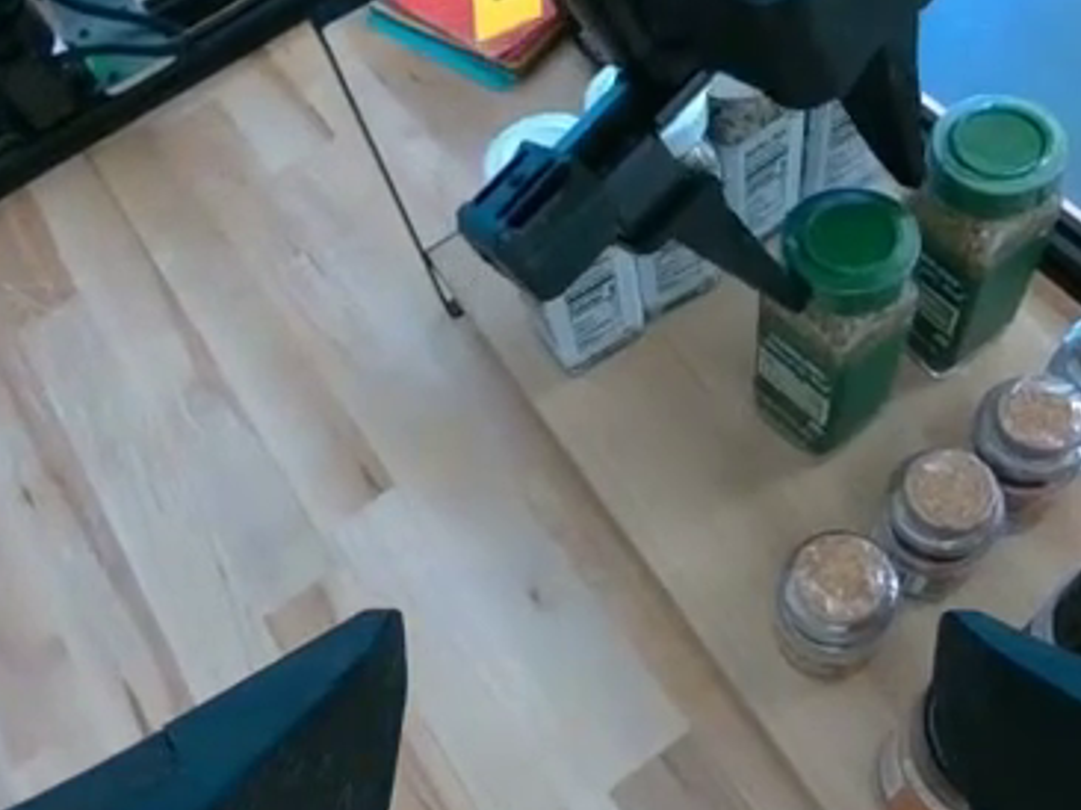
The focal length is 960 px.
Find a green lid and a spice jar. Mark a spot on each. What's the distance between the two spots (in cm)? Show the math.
Green lid: at (996, 152), depth ≈ 31.6 cm
Spice jar: at (840, 589), depth ≈ 31.1 cm
Gap in the image plane ≈ 15.4 cm
Depth gap = 31.6 − 31.1 = 0.5 cm
Distance = √(gap in the image plane² + depth gap²) = √(15.4² + 0.5²) = 15.4 cm
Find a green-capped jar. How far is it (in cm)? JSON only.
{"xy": [834, 347], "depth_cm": 32.7}
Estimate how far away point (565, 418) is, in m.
0.422
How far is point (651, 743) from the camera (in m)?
0.400
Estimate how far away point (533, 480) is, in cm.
46.0
